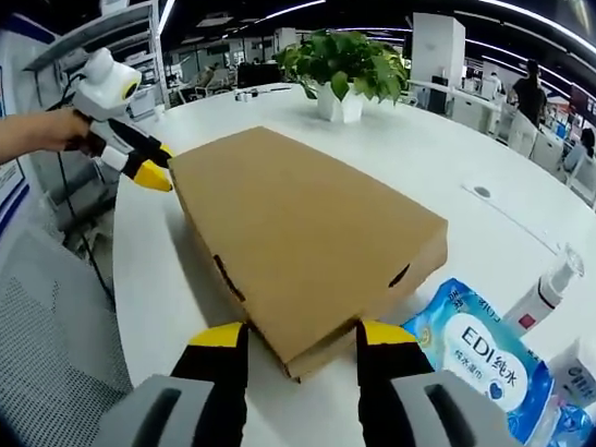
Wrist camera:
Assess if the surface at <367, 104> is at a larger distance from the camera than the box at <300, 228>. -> Yes.
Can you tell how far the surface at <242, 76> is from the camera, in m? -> 2.425
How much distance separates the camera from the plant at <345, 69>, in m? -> 0.488
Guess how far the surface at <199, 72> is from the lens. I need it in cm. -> 445.6
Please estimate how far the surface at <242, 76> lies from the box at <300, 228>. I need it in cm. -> 302.6
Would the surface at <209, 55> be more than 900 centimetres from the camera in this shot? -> No.
